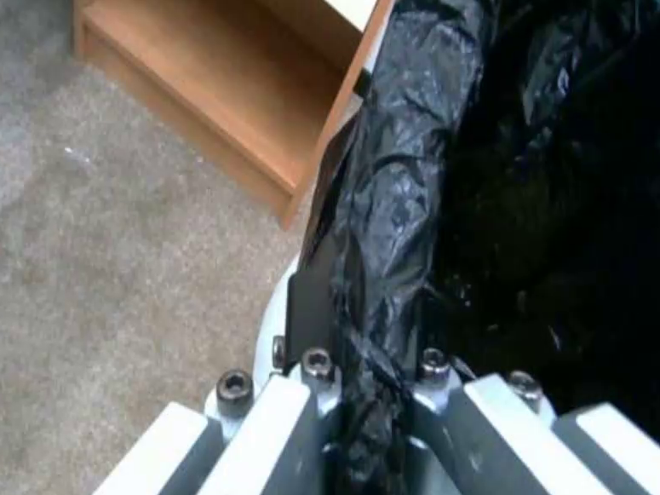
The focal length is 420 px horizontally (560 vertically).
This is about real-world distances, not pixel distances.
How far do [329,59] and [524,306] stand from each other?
667 mm

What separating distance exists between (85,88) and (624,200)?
68.0cm

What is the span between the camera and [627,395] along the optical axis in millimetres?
205

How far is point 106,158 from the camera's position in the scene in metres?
0.580

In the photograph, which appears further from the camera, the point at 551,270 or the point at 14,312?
the point at 14,312

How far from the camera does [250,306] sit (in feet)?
1.901

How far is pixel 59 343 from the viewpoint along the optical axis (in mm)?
447

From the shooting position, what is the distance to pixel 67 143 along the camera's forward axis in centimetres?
56.3

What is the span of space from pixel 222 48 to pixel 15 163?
1.082 feet

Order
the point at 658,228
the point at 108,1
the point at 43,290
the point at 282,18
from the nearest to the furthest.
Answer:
the point at 658,228, the point at 43,290, the point at 108,1, the point at 282,18

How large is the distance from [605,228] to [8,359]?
0.526 meters

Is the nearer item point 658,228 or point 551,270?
point 658,228

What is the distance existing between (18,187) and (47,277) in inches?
4.21

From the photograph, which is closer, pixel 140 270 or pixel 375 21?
pixel 375 21

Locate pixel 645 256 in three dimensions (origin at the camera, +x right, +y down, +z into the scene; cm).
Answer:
(14.3, 0.3, 19.5)

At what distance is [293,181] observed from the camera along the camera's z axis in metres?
0.623

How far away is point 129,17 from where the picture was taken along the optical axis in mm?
625

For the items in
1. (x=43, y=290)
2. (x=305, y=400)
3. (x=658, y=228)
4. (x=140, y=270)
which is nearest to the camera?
(x=305, y=400)

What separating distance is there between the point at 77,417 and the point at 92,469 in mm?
45

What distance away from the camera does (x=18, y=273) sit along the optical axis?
46.0 centimetres

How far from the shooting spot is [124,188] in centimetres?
57.0

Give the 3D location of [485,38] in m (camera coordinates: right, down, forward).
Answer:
(0.043, -0.043, 0.119)

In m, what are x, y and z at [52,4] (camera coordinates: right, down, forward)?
(-0.454, -0.298, 0.661)
